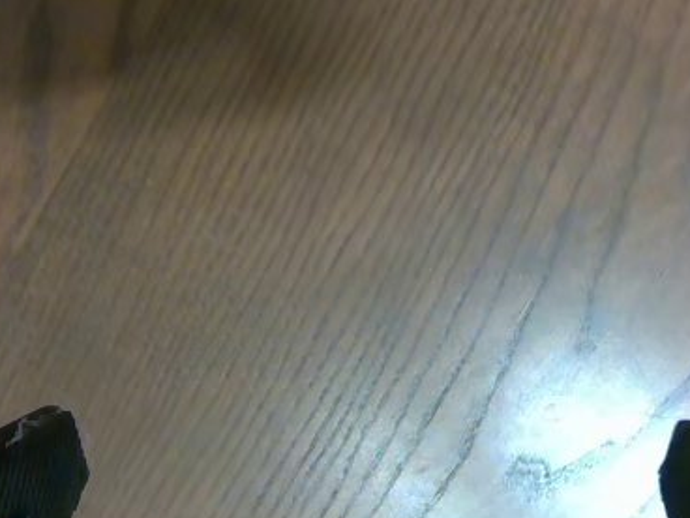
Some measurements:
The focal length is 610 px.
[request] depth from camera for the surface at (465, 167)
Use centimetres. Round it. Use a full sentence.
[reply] Looking through the camera, the surface at (465, 167) is about 20 centimetres away.
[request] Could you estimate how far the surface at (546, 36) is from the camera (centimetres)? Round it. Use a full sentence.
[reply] The surface at (546, 36) appears at a camera distance of 19 centimetres.
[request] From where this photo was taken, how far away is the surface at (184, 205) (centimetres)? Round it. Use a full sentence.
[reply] Seen from the camera, the surface at (184, 205) lies at a depth of 20 centimetres.
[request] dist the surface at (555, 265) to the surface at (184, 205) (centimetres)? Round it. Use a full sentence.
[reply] The estimated distance from the surface at (184, 205) to the surface at (555, 265) is 12 centimetres.
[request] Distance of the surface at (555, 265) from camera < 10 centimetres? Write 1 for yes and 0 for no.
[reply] 0
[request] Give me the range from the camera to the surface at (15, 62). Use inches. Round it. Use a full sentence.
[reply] The surface at (15, 62) sits 7 inches from the camera.
